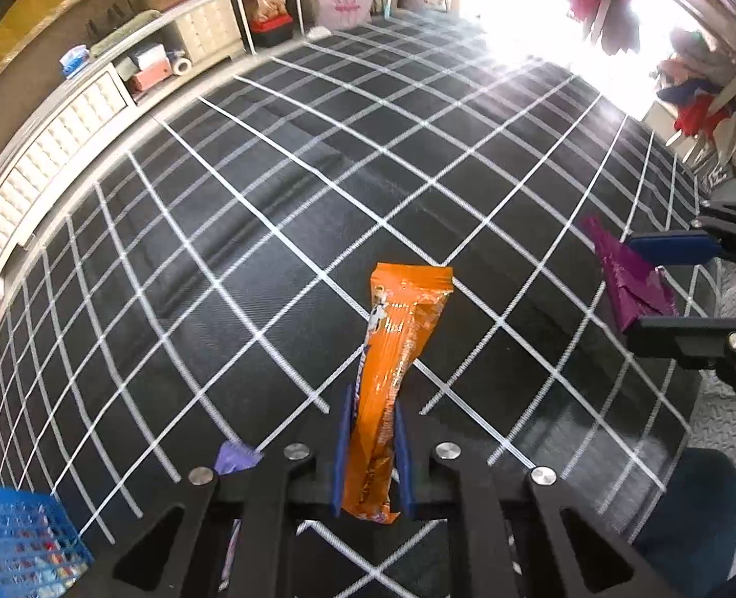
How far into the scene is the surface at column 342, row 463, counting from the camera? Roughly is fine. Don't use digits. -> Seventy-four millimetres.
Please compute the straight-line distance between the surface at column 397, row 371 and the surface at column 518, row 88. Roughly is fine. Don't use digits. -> Three hundred twenty-two millimetres.
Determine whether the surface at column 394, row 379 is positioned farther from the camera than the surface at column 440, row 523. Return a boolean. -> False
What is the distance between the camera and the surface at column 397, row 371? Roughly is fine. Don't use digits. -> One hundred two millimetres.
